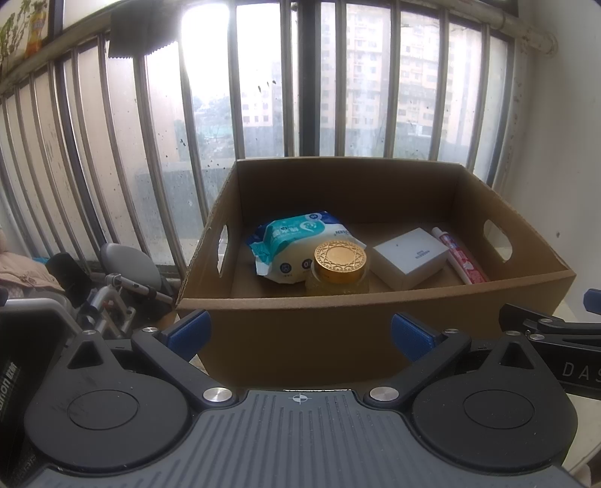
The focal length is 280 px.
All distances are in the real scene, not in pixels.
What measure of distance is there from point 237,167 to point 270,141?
0.277 meters

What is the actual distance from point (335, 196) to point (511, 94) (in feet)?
2.020

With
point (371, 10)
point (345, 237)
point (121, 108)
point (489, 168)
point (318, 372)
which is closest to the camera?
point (318, 372)

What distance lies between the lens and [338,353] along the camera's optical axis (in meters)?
0.208

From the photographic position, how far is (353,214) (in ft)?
1.490

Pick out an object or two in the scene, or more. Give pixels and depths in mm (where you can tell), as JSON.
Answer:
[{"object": "small white carton", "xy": [411, 257], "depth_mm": 338}, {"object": "barred window", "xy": [263, 94]}, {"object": "red-and-white toothpaste tube", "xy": [464, 259], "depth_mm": 358}, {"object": "open cardboard box", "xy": [376, 330], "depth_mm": 195}, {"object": "gold patterned lid", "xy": [340, 261], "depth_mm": 286}]

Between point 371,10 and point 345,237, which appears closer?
point 345,237

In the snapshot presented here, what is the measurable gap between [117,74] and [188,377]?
0.806 metres

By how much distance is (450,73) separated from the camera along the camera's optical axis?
0.518 meters

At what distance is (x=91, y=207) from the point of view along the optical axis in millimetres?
747

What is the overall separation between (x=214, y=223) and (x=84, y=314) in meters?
0.395

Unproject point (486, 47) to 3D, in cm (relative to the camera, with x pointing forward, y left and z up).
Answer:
(44.7, -44.9, 49.3)

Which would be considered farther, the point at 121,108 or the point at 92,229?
the point at 92,229

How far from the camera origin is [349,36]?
1.615 feet

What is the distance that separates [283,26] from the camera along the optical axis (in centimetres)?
47.7

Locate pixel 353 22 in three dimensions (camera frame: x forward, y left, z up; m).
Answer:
(0.471, -0.111, 0.499)

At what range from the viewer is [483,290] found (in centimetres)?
18.4

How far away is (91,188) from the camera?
71.5 centimetres
